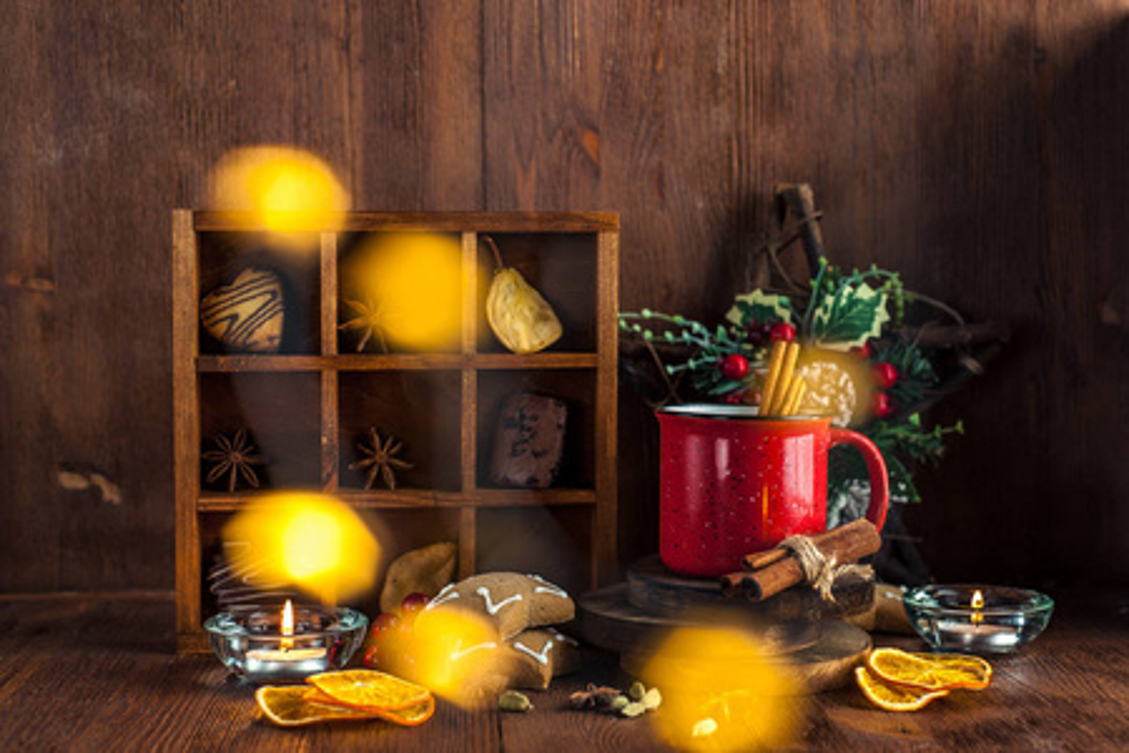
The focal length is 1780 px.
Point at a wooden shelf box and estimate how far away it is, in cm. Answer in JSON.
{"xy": [400, 397], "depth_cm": 101.4}
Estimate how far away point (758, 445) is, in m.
0.855
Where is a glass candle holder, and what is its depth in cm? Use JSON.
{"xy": [287, 646], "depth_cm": 84.8}
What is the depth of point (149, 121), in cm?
104.0
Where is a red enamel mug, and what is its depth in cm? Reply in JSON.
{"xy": [746, 483], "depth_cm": 85.7}
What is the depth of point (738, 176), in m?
1.079
